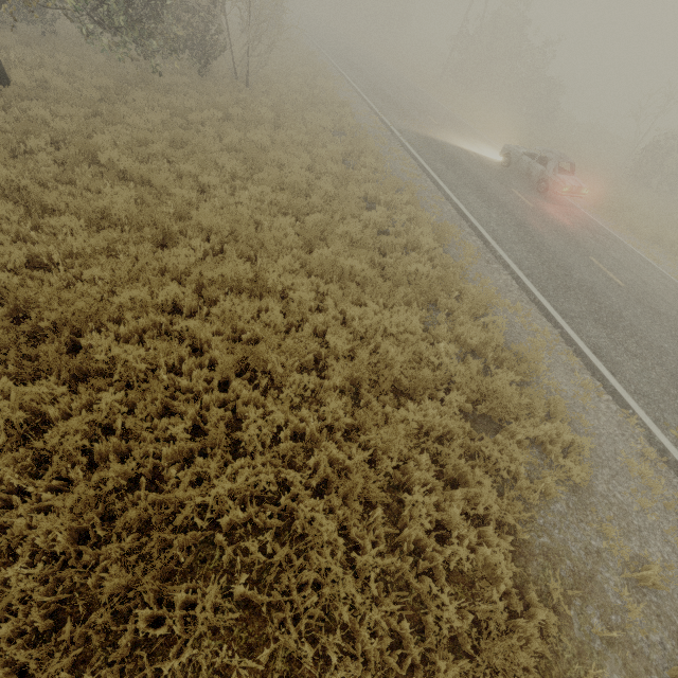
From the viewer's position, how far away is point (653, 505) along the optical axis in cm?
543

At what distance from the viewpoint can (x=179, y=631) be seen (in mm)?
3197

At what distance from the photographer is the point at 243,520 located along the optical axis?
162 inches

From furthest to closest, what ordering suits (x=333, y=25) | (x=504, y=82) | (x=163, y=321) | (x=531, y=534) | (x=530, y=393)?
1. (x=333, y=25)
2. (x=504, y=82)
3. (x=530, y=393)
4. (x=163, y=321)
5. (x=531, y=534)

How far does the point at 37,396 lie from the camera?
4219 mm

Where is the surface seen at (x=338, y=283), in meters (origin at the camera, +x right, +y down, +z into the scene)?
(-0.01, -1.25, 7.61)

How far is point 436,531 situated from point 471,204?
11364mm

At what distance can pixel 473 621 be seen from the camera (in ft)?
13.2

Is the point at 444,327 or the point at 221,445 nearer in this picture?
the point at 221,445

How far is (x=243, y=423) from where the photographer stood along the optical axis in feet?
16.5

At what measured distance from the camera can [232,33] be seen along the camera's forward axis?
23.8 m

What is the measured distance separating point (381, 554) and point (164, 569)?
8.20ft

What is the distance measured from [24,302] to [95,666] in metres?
4.78

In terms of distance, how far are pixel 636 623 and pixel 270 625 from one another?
178 inches

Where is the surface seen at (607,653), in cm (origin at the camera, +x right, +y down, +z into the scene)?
(315, 369, 398)

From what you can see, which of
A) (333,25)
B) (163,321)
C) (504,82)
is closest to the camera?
(163,321)

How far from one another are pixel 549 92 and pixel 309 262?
34.0m

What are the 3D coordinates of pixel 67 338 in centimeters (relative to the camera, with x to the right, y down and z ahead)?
(-408, -1, 509)

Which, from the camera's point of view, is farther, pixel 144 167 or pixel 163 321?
pixel 144 167

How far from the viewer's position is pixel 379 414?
16.4ft

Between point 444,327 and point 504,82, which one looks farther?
point 504,82

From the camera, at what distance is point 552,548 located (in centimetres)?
468
